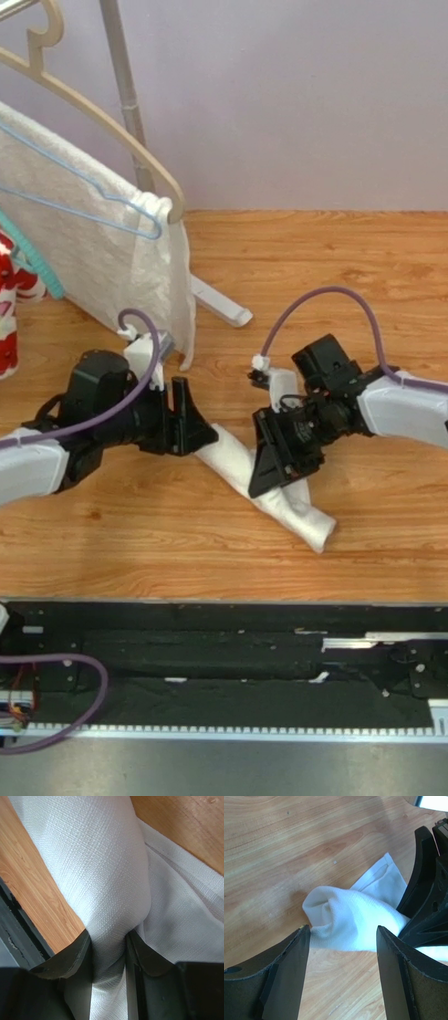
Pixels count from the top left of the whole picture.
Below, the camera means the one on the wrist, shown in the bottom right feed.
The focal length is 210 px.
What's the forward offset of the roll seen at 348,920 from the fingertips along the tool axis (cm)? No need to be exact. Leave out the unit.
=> 2
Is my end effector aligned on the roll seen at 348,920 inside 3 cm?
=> Yes
